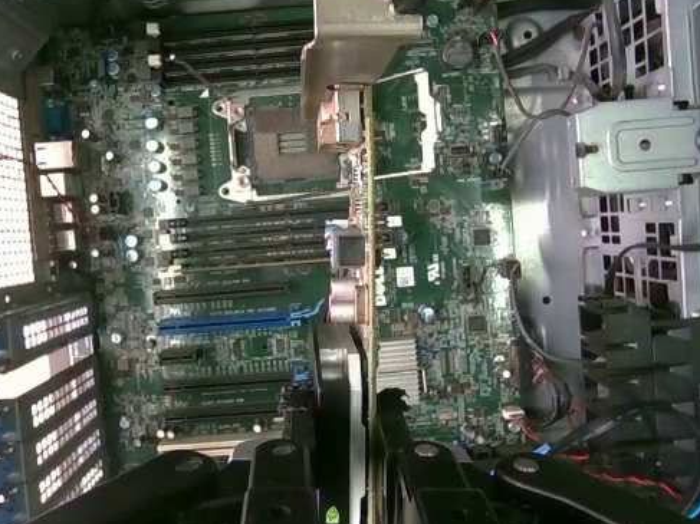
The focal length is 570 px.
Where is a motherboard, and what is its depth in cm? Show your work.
Position in the image: (219, 216)
Endpoints: (87, 248), (509, 217)
Size in pixels = √((509 − 87)² + (248 − 217)²) = 423 px
Real size ≈ 28.3 cm
Depth = focal length × real size / size in pixels = 570 × 28.3 / 423 = 38.1 cm
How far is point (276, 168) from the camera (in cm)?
37.6
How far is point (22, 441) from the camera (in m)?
0.278
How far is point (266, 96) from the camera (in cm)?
37.6
